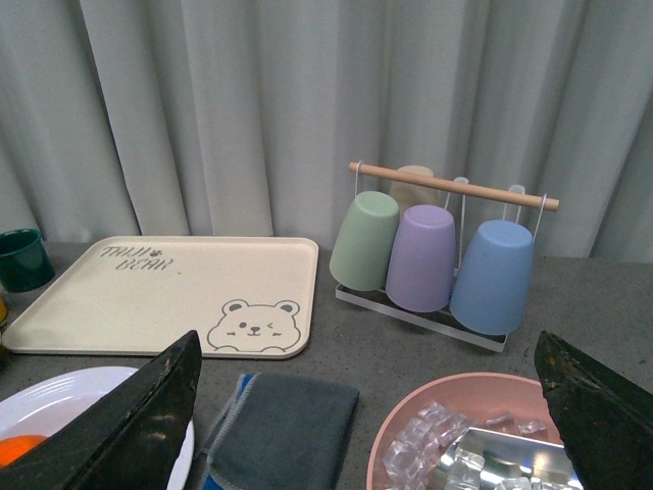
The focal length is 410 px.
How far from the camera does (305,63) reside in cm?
54.6

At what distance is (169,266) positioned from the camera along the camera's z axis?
64.5cm

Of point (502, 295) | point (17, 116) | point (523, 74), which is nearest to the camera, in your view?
point (502, 295)

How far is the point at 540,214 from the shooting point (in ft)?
1.442

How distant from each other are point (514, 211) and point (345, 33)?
0.309m

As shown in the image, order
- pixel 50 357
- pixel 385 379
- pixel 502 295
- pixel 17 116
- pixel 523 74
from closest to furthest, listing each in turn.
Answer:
1. pixel 502 295
2. pixel 385 379
3. pixel 50 357
4. pixel 523 74
5. pixel 17 116

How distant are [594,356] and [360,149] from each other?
407 mm

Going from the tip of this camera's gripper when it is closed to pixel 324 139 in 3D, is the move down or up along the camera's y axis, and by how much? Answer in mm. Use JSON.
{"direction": "up", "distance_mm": 184}

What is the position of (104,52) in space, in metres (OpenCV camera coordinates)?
(-0.289, -0.256, 0.522)

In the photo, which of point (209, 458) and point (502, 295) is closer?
point (209, 458)

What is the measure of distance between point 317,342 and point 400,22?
43.2 centimetres

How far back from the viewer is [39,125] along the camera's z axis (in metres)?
0.598

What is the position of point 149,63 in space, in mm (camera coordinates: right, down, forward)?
(-243, -254, 551)

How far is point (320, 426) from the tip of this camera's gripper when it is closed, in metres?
0.315

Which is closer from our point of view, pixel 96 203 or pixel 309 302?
pixel 309 302

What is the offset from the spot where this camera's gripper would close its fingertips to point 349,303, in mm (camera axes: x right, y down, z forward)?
(23, 52, 467)

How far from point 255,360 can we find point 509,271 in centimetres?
29.5

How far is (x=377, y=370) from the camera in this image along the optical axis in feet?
1.514

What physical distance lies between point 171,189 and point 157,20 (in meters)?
0.240

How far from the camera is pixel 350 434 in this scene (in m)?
0.391

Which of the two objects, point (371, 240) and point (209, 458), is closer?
point (209, 458)

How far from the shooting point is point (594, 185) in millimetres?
610

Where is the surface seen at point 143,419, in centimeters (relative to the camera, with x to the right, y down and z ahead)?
(-3.4, 3.1, 7.4)

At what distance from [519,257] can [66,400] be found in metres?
0.483

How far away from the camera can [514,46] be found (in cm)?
54.6

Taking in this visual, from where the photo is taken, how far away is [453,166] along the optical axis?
0.629 m

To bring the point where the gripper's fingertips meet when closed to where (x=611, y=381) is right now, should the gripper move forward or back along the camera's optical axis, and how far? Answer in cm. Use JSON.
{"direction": "back", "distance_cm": 2.1}
